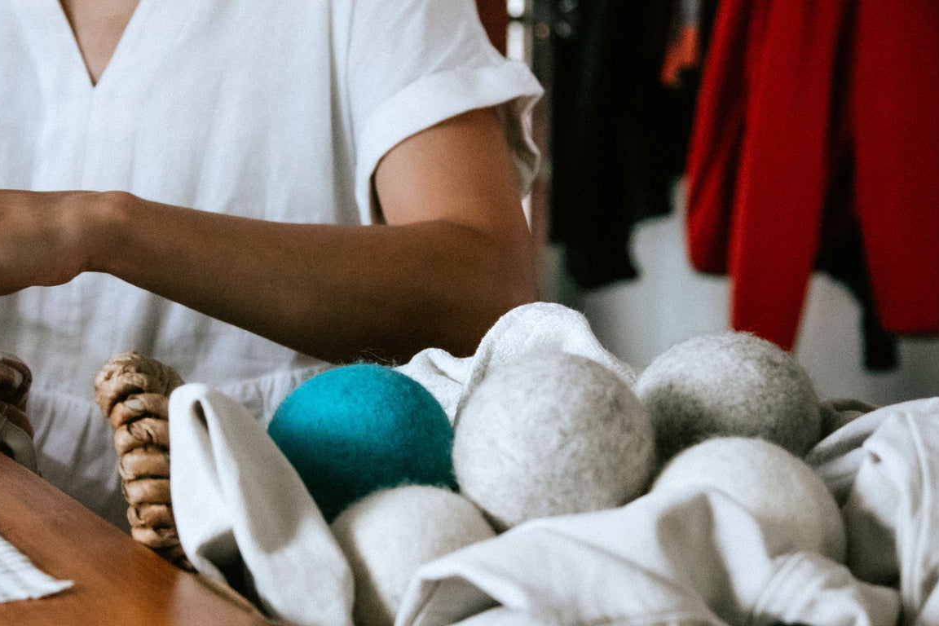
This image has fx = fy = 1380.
Would the white wool dryer ball at (552, 438) make it through a 0.1 m-wide passage? Write 1 for yes and 0 for no. 1
How wide does the teal wool dryer ball at (363, 435) measure, in metres? 0.069
